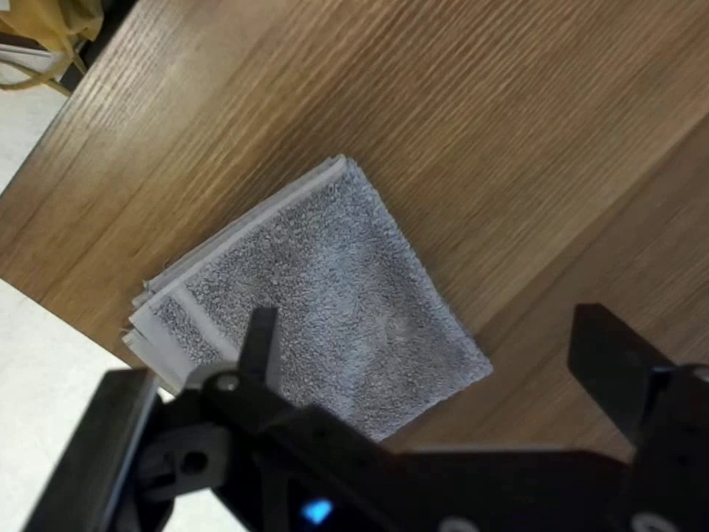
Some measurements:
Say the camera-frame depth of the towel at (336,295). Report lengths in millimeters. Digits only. 327
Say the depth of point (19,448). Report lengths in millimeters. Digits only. 1310
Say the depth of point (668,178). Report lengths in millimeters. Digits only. 328
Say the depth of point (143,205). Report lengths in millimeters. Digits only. 318
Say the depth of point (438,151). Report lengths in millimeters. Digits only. 317
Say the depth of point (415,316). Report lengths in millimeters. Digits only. 334
